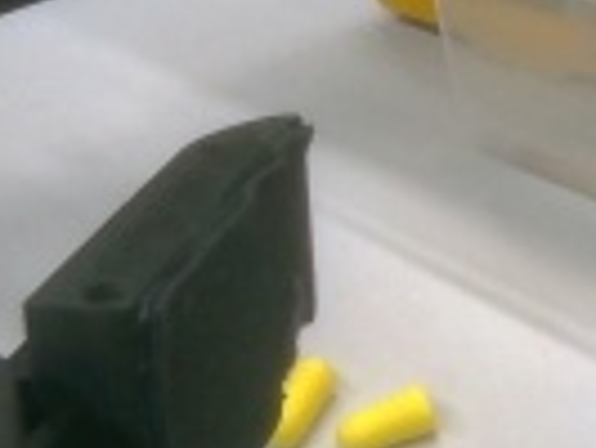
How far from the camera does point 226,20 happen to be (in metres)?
0.511

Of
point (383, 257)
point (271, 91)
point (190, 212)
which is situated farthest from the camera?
point (271, 91)

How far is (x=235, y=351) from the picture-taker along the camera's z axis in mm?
82

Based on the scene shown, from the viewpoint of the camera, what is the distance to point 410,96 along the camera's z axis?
406mm

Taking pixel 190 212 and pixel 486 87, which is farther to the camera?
pixel 486 87

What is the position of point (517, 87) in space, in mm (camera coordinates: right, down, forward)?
(71, -44, 312)

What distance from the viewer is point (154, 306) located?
0.070 m

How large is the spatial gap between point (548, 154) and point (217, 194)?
0.255 m

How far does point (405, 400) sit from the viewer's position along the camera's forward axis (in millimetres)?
251

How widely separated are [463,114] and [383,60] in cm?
9.5

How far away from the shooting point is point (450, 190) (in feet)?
1.125

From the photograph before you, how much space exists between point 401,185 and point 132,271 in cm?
28.3

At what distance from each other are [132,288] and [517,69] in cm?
25.4

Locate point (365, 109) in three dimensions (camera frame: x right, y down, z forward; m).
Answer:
(0.027, -0.047, 0.405)

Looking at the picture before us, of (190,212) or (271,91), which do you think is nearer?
(190,212)

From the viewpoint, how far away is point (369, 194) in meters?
0.353

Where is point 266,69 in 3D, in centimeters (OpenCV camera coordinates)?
(-1.3, -7.0, 45.3)

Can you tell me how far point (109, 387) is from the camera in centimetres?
7.1

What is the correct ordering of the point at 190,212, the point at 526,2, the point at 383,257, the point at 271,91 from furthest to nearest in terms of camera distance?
the point at 271,91 → the point at 383,257 → the point at 526,2 → the point at 190,212

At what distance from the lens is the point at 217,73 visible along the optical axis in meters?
0.460

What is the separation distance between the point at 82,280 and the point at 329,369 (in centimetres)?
20.2

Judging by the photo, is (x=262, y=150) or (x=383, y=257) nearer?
(x=262, y=150)

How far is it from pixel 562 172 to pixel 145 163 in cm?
16.8
